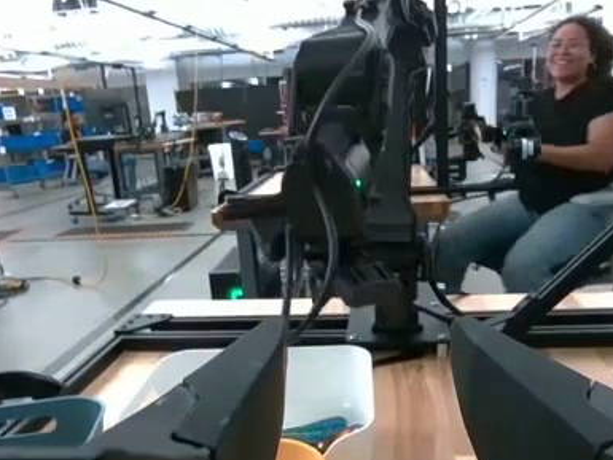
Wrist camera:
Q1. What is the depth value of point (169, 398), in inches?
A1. roughly 2.7 in

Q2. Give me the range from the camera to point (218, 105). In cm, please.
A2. roughly 522.1 cm

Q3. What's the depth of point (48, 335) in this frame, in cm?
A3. roughly 287.8 cm

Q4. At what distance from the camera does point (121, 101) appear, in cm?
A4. roughly 521.4 cm

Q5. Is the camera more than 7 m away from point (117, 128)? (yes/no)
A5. no

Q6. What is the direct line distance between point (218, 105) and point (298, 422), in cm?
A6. roughly 504.2 cm

